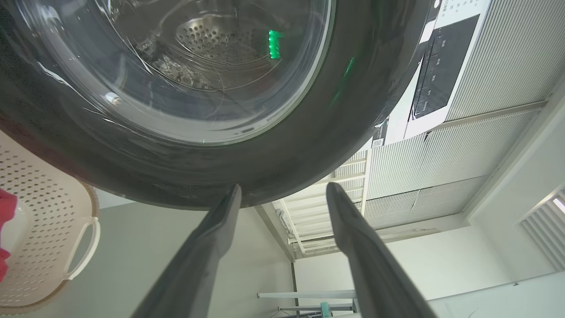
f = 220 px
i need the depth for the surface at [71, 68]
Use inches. 9.3
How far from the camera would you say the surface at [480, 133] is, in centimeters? 174.8
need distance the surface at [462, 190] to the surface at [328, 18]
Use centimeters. 283.6
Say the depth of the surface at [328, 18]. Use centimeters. 23.4
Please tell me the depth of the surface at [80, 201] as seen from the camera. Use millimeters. 395
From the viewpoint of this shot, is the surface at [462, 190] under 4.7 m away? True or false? True.
